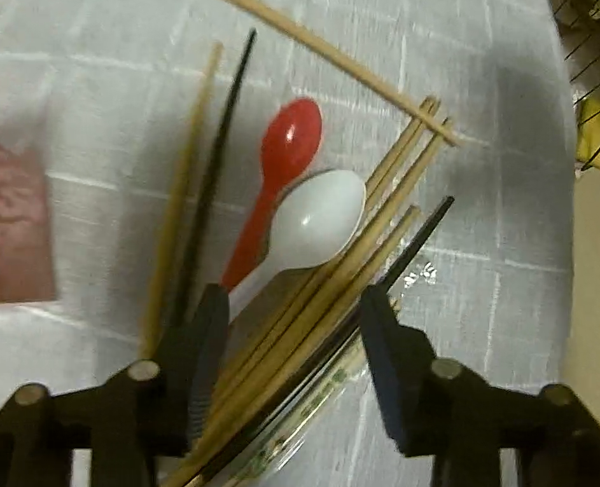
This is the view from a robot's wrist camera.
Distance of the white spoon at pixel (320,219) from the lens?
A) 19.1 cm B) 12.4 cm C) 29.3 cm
A
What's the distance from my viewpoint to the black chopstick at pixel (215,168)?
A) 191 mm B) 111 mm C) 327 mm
A
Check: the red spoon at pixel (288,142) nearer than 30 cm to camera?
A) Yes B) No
A
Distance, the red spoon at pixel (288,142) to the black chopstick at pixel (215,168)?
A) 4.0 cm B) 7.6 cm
A
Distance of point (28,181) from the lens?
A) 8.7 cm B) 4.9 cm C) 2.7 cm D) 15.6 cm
D
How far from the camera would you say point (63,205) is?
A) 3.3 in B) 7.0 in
B
